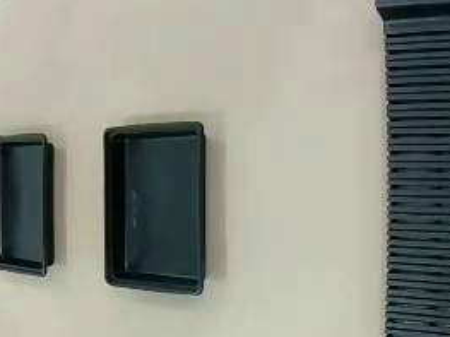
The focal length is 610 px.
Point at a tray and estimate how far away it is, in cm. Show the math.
Pixel: (153, 159)
Edge pixels: (154, 125), (154, 289)
Apparent size = 289 − 125 = 164 px
Physical size ≈ 18.8 cm
Depth = focal length × physical size ÷ apparent size = 610 × 18.8 ÷ 164 = 69.9 cm
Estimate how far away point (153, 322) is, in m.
0.748
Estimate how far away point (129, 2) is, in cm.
70.6
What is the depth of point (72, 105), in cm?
77.3
